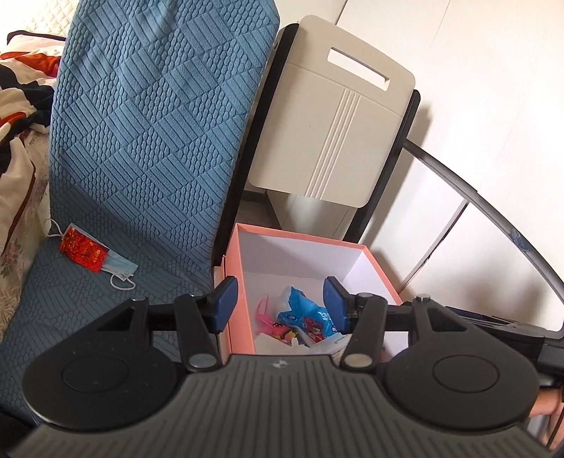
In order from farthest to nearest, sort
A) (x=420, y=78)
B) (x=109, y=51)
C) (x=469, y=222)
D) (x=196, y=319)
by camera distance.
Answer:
(x=420, y=78), (x=469, y=222), (x=109, y=51), (x=196, y=319)

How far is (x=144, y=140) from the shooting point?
38.8 centimetres

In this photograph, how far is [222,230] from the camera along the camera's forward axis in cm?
51.8

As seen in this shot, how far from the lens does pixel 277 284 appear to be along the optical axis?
1.850 ft

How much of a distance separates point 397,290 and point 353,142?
0.372 meters

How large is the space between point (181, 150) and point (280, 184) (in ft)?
0.666

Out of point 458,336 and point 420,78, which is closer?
point 458,336

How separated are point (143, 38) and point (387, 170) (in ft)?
1.844

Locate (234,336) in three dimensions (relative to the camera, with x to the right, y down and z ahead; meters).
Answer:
(-0.068, 0.168, 0.364)

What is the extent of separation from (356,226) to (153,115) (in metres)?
0.519

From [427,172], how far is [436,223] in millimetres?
134

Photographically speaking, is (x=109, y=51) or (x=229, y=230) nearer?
(x=109, y=51)

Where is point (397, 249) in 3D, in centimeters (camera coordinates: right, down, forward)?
(29.7, 6.9, 63.3)

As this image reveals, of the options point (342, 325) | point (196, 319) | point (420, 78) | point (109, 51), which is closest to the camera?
point (196, 319)

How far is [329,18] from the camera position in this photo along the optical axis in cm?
106.9

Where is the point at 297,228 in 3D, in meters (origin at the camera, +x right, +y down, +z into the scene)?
(0.077, 0.025, 1.234)

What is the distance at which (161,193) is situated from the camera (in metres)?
0.445

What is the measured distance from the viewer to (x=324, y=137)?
0.495 meters

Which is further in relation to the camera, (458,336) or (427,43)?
(427,43)

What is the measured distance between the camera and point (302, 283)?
1.955 feet

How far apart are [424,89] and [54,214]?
953 mm

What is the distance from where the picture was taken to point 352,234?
662 millimetres

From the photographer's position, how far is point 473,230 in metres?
0.442
